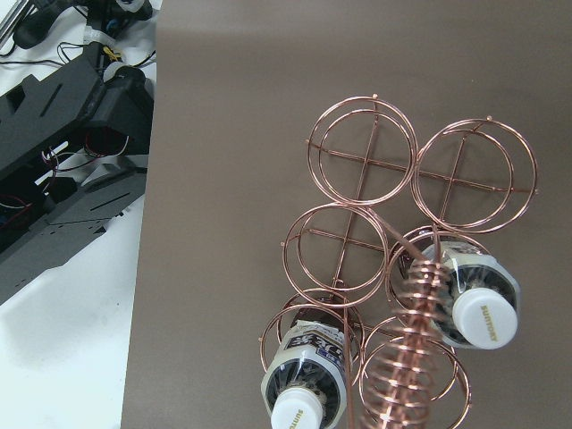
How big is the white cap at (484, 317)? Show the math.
Physical span ≈ 3.3 cm
Edge pixels: (465, 337), (504, 298)
Span in pixels = √((504 - 465)² + (337 - 298)²) = 55 px
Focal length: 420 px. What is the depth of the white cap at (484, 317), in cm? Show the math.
Distance from the camera = focal length · physical span / span in pixels = 420 · 3.3 / 55 = 25.2 cm
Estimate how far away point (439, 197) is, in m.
0.429
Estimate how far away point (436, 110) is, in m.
0.424
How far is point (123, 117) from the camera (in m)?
0.507
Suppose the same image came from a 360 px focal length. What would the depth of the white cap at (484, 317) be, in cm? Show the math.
Distance from the camera = focal length · physical span / span in pixels = 360 · 3.3 / 55 = 21.6 cm
